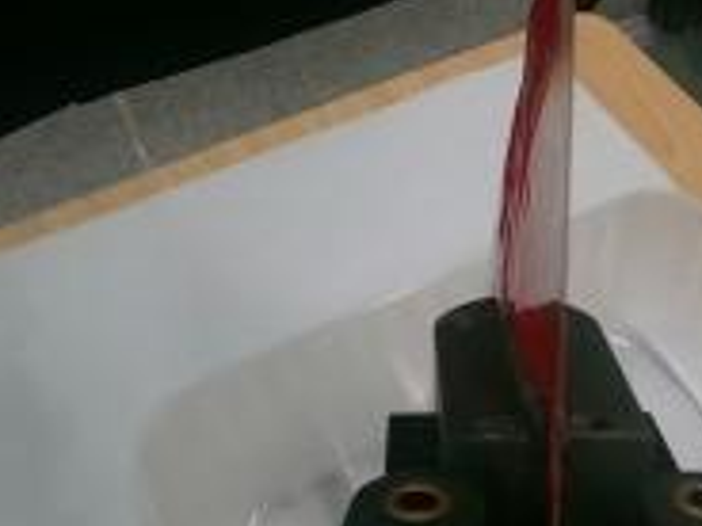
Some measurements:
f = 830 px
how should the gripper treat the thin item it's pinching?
hold it gently so it doesn't crease
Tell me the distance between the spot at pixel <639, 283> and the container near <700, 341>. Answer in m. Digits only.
0.036
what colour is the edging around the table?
light wood brown
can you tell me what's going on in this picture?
a black gripper is holding a thin, shiny red and clear item upright over a see-through plastic container on a white table.
